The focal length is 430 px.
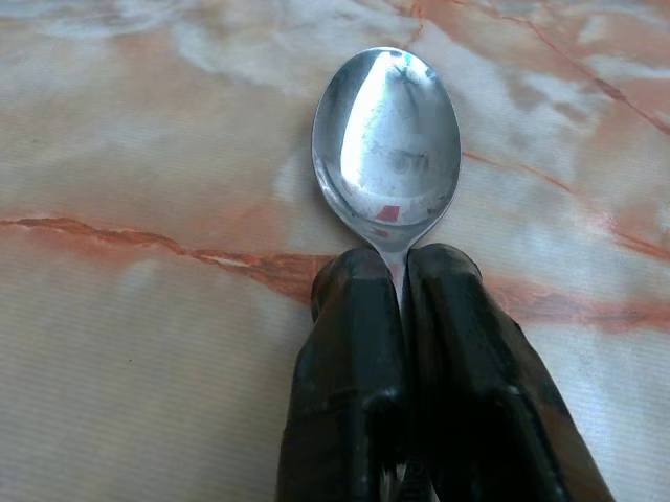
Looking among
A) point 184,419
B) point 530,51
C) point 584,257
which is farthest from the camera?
point 530,51

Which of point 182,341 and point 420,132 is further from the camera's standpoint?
point 420,132

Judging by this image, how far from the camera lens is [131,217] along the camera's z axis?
115mm

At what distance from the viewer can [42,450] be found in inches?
3.38

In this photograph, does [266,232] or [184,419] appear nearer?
[184,419]

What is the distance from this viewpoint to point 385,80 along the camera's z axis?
0.425 ft

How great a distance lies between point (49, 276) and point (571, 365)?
0.421 feet

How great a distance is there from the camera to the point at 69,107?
136 mm

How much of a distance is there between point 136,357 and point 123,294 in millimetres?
17

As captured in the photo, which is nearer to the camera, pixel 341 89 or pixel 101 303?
pixel 101 303

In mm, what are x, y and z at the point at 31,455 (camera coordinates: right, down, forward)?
(-61, 42, 85)

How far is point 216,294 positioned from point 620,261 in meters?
0.105

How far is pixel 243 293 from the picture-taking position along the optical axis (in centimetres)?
10.4

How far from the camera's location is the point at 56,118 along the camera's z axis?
133 millimetres

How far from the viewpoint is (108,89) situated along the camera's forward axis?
14.1 cm

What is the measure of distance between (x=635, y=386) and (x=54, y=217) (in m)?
0.150

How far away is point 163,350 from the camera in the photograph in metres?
0.097

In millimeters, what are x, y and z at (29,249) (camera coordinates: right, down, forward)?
(-80, 1, 110)

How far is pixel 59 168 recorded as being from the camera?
4.83 inches

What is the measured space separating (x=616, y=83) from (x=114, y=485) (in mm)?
189

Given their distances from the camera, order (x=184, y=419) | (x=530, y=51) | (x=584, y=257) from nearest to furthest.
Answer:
(x=184, y=419) < (x=584, y=257) < (x=530, y=51)

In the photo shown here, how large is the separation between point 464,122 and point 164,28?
116mm

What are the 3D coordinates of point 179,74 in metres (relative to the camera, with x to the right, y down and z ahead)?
(-0.054, -0.059, 0.145)
